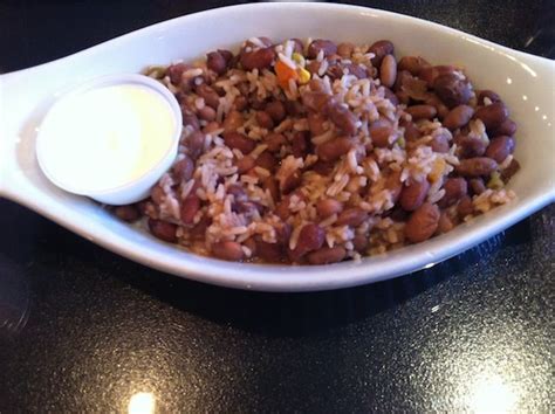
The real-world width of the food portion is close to 91 millimeters.
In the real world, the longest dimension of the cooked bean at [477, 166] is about 17 millimeters.
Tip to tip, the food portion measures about 165 millimeters.
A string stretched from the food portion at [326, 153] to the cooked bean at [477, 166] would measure 62 millimeters.
